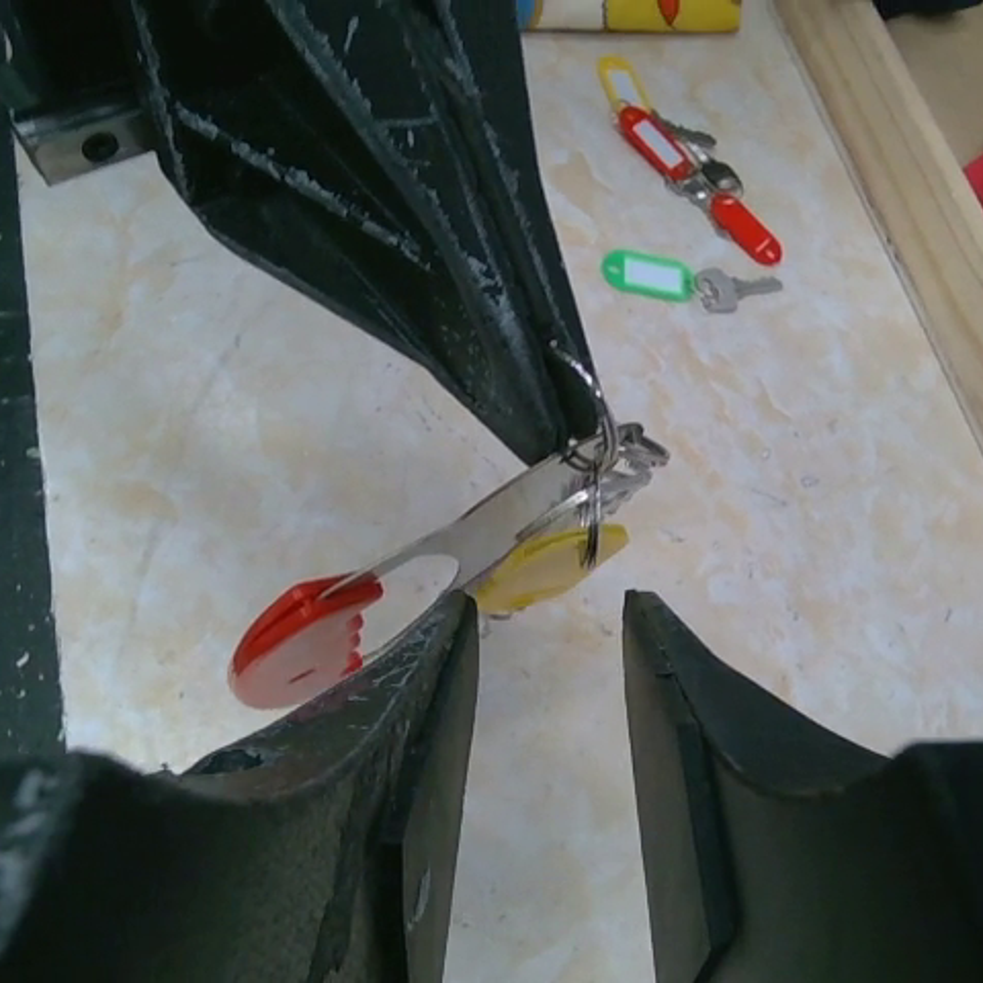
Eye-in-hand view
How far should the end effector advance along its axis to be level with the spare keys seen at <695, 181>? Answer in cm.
32.3cm

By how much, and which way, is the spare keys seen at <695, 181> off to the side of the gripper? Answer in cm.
right by 6.9cm

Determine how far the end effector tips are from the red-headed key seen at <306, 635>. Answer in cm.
4.4cm

